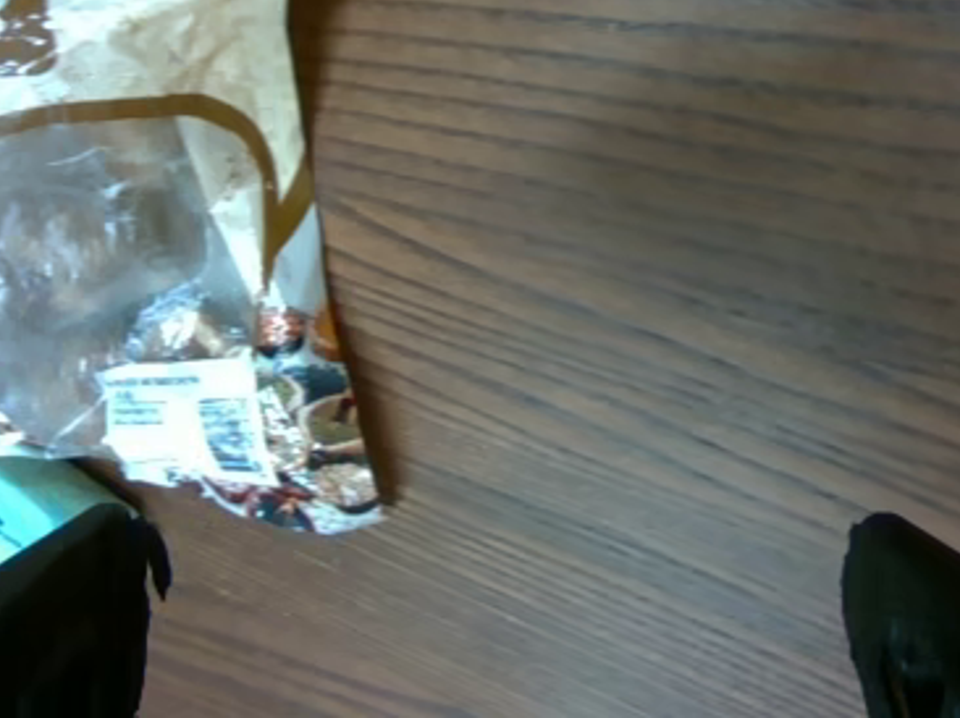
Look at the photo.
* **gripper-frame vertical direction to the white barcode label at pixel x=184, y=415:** down
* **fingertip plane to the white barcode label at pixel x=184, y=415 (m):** 0.122
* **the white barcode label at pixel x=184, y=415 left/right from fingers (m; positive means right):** -0.093
